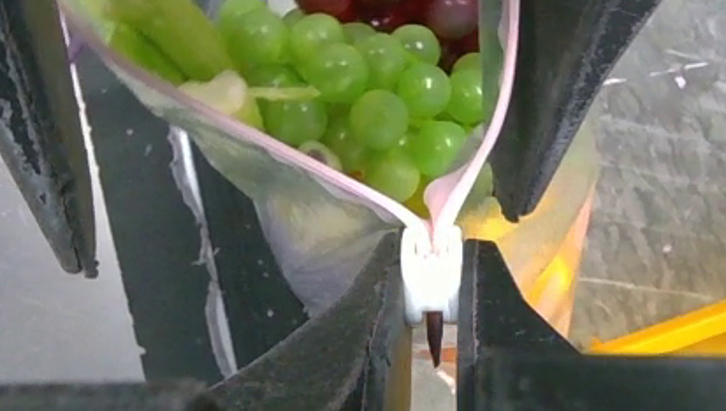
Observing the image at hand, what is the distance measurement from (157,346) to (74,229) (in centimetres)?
38.0

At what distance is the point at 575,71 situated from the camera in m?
0.129

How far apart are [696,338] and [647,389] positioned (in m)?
0.443

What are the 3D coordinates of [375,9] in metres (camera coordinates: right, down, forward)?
(0.005, -0.069, 0.265)

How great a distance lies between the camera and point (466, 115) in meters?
0.249

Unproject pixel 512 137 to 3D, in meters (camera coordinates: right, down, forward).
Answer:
(0.030, -0.014, 0.152)

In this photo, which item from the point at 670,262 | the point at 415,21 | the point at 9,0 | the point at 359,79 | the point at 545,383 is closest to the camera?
the point at 545,383

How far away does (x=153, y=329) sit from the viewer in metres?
0.494

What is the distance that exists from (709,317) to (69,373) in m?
0.387

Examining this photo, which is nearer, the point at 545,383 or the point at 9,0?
the point at 545,383

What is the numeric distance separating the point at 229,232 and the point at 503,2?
1.194ft

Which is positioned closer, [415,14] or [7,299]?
[415,14]

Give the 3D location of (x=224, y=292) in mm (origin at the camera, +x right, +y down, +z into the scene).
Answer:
(-83, 53, 492)

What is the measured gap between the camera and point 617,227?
1.598 ft

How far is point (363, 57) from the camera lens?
9.21 inches

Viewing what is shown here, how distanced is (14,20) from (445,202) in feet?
0.228

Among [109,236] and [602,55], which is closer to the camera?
[602,55]

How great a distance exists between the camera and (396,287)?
112 millimetres

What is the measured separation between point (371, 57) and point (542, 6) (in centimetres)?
10.6

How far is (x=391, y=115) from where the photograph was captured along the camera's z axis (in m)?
0.230

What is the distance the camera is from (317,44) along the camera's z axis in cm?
23.1

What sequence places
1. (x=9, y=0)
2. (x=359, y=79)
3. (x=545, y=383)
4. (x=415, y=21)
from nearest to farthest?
1. (x=545, y=383)
2. (x=9, y=0)
3. (x=359, y=79)
4. (x=415, y=21)

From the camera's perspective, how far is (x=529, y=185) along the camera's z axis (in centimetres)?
15.0
